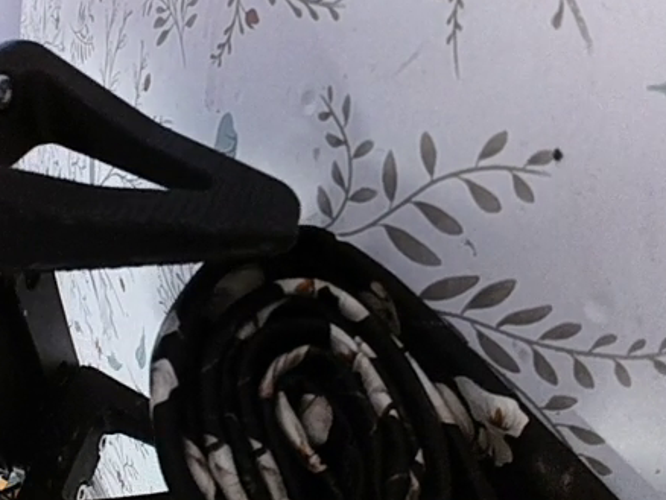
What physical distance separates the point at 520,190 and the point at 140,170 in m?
0.068

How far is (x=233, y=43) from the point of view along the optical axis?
0.413 feet

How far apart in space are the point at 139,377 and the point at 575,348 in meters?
0.212

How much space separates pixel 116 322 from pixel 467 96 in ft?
0.741

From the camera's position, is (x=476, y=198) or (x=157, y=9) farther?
(x=157, y=9)

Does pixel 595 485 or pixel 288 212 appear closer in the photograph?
pixel 595 485

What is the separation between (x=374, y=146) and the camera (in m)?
0.093

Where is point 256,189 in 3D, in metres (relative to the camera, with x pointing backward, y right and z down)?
(-0.086, -0.013, -0.010)

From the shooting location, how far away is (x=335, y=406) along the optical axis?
0.076 m

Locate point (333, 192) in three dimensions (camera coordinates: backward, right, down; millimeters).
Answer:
(-104, 0, -12)

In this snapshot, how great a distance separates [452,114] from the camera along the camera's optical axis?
79 mm

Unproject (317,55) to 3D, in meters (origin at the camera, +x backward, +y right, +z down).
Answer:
(-0.102, -0.003, -0.040)

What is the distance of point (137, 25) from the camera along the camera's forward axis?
17.9 cm

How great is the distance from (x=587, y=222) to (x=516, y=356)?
0.078ft

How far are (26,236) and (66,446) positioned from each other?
0.100 meters

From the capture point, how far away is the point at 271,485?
0.216 ft

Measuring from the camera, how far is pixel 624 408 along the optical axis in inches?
2.43

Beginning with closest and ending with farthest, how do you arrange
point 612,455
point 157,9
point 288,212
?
point 612,455 < point 288,212 < point 157,9

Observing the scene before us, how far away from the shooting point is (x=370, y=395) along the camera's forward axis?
0.239 feet

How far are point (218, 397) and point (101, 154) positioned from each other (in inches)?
2.24

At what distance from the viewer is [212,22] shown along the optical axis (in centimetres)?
13.4

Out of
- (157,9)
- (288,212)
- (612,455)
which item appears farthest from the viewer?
(157,9)

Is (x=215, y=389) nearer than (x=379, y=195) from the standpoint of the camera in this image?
Yes
